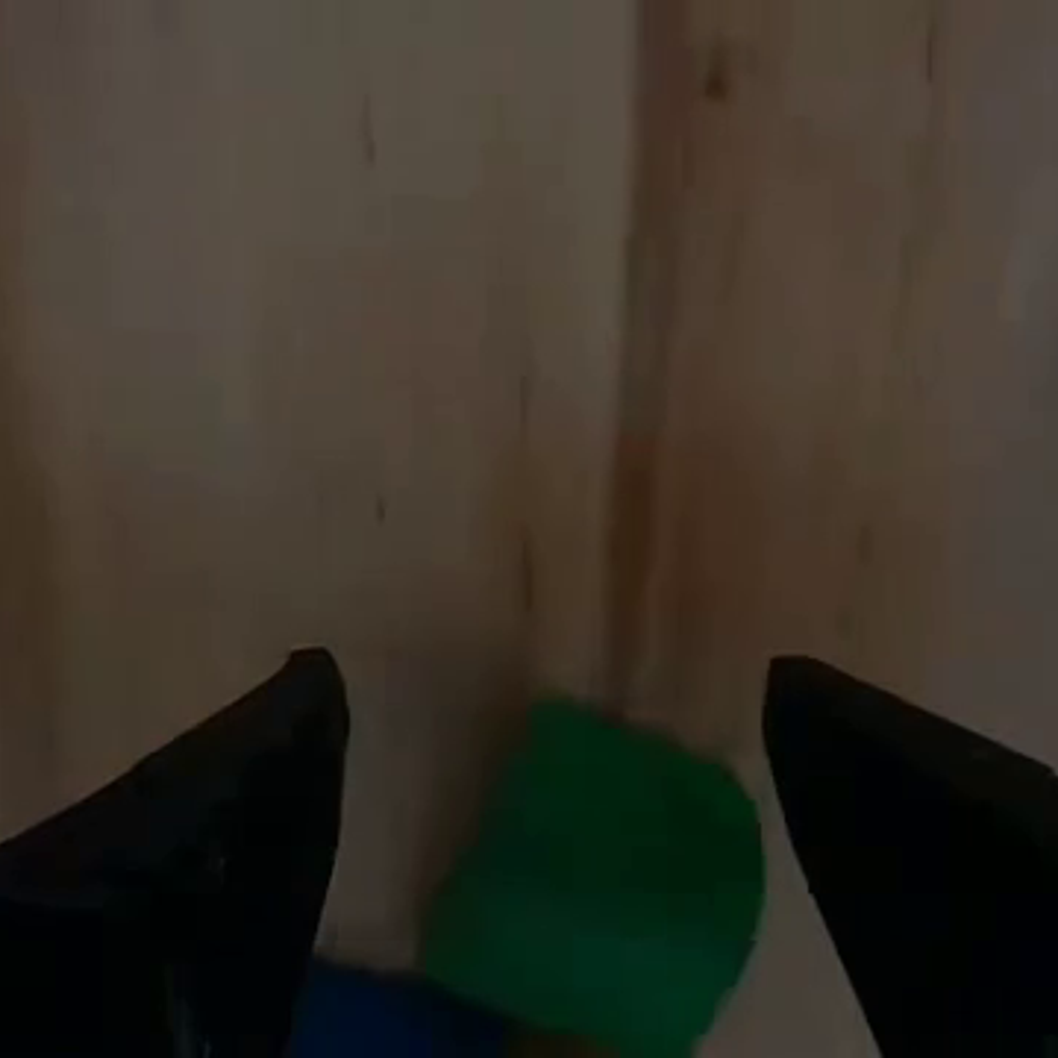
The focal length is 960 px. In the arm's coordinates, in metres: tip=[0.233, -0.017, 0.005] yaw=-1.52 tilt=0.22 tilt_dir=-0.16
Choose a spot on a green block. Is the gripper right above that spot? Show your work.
Green block: at (601, 900)
Going straight down, the gripper lands at: (569, 695)
Gap right in the image: about 0.002 m
Gap up in the image: about -0.019 m
Image right, in the arm's axes = (cos(yaw), sin(yaw)) = (cos(-1.52), sin(-1.52)) = (0.051, -0.999)
Image up, in the arm's axes = (-sin(yaw), cos(yaw)) = (0.999, 0.051)
Move = gap right * image right + gap up * image up = 0.002 * (0.051, -0.999) + (-0.019) * (0.999, 0.051) = (-0.019, -0.003) m
New position = tip + move = (0.233, -0.017) + (-0.019, -0.003) = (0.214, -0.020) m
Length of the move = sqrt((-0.019)^2 + (-0.003)^2) = 0.019 m
Lined up (within 0.02 m)? 0.019 < 0.02, so yes
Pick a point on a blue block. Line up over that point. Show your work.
Blue block: at (377, 1018)
Going straight down, the gripper lands at: (569, 695)
Gap right in the image: about -0.023 m
Gap up in the image: about -0.042 m
Image right, in the arm's axes = (cos(yaw), sin(yaw)) = (cos(-1.52), sin(-1.52)) = (0.051, -0.999)
Image up, in the arm's axes = (-sin(yaw), cos(yaw)) = (0.999, 0.051)
Move = gap right * image right + gap up * image up = -0.023 * (0.051, -0.999) + (-0.042) * (0.999, 0.051) = (-0.043, 0.021) m
New position = tip + move = (0.233, -0.017) + (-0.043, 0.021) = (0.190, 0.004) m
Length of the move = sqrt((-0.043)^2 + 0.021^2) = 0.048 m
Lined up already (within 0.02 m)? 0.048 >= 0.02, so no
